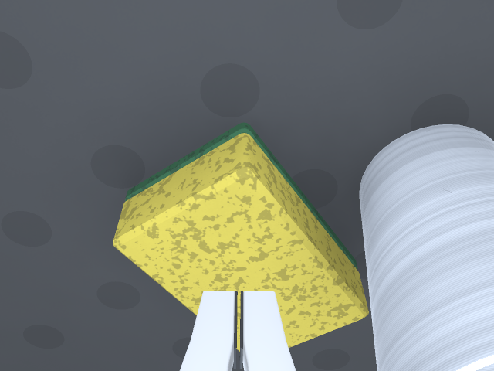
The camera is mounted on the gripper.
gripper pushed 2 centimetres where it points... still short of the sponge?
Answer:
yes
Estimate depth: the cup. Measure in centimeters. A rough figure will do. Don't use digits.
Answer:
thirteen centimetres
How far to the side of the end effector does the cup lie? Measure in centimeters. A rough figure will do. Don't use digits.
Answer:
five centimetres right
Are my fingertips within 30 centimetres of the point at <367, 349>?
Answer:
yes
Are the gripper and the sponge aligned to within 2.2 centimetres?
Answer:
yes
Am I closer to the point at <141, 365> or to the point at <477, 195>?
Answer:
the point at <477, 195>
